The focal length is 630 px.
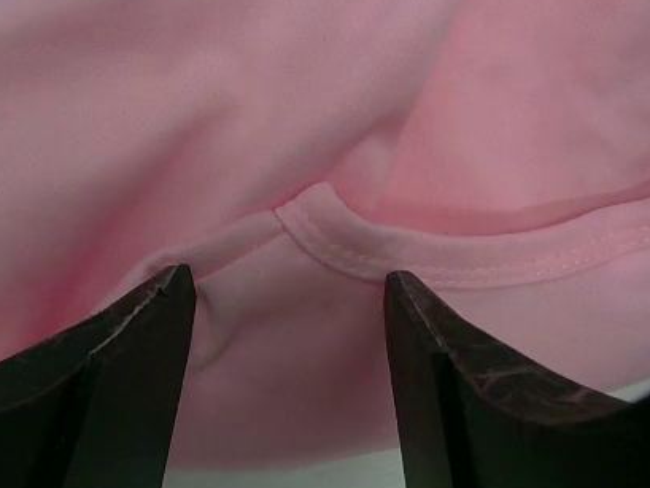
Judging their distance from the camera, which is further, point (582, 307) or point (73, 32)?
point (582, 307)

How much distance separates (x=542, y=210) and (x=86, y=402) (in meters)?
0.130

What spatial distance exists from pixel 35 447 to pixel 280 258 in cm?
9.1

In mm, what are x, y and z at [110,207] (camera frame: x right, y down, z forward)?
(-54, -9, 155)

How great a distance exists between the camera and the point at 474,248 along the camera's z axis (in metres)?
0.163

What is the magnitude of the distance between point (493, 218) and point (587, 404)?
0.100 meters

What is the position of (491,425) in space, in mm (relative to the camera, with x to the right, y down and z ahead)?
(17, 18, 63)

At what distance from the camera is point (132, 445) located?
103 mm

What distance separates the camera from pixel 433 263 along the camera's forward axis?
16.3 cm

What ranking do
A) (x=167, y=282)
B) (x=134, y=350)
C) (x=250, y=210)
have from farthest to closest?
(x=250, y=210) → (x=167, y=282) → (x=134, y=350)

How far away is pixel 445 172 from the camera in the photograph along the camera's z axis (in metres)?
0.166

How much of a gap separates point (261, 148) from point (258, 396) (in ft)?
0.223

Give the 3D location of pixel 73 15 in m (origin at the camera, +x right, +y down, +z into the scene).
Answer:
(-0.060, -0.055, 0.144)

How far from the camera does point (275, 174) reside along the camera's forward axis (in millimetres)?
152

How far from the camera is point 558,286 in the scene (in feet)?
0.546

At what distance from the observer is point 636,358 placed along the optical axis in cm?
17.1

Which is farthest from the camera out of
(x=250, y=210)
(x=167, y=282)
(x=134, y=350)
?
(x=250, y=210)

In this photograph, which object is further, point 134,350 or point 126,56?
point 126,56

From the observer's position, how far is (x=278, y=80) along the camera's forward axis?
0.149 m

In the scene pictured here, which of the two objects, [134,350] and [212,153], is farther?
[212,153]

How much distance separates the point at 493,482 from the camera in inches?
2.47

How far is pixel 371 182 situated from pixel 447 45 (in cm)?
4.1
